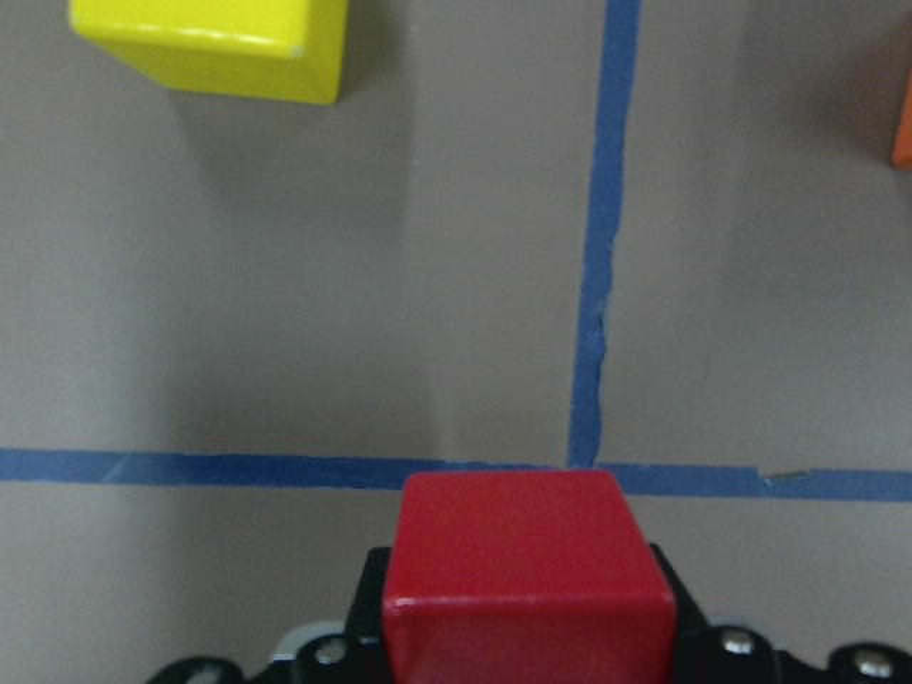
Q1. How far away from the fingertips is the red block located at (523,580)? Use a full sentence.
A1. Measured at the fingertips, my distance to the red block located at (523,580) is 4.8 cm.

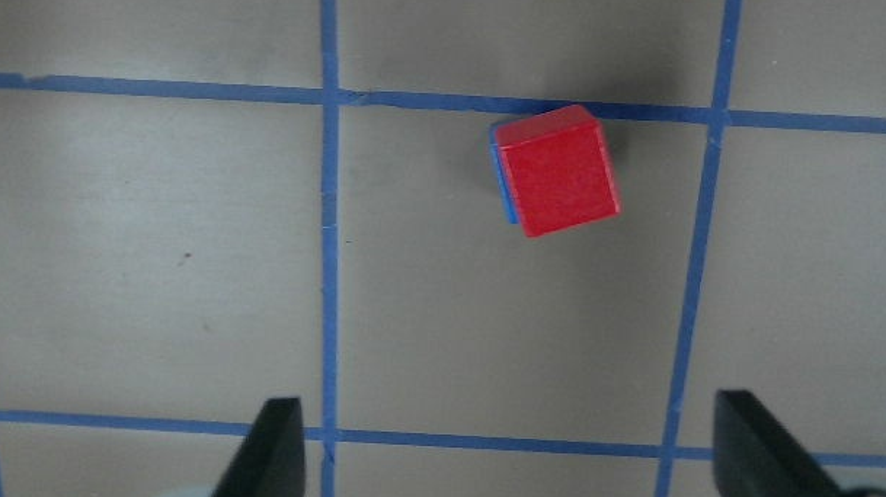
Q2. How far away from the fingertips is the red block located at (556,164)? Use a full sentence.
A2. Measured at the fingertips, my distance to the red block located at (556,164) is 17.9 cm.

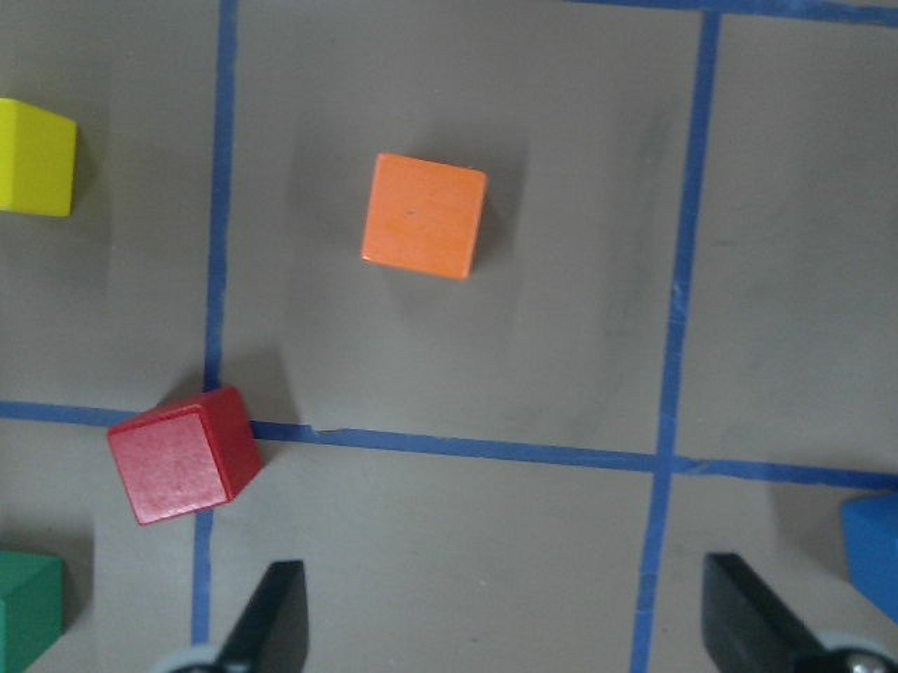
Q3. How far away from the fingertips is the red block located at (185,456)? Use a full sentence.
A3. Measured at the fingertips, my distance to the red block located at (185,456) is 19.7 cm.

